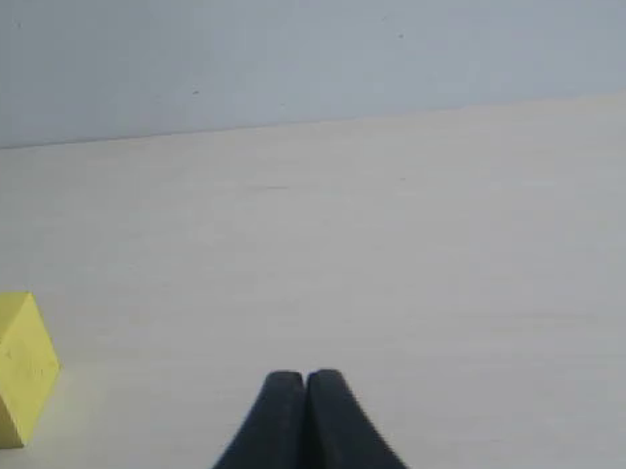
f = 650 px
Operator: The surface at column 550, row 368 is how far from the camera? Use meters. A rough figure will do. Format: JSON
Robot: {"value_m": 0.36}
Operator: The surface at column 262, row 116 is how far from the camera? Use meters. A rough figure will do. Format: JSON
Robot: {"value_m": 0.67}
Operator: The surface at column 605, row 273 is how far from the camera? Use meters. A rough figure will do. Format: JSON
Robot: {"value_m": 0.43}
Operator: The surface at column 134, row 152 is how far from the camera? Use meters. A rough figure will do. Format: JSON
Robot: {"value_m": 0.65}
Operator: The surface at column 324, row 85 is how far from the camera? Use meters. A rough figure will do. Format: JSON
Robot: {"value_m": 0.66}
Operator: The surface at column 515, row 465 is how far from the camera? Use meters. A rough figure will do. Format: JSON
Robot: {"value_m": 0.31}
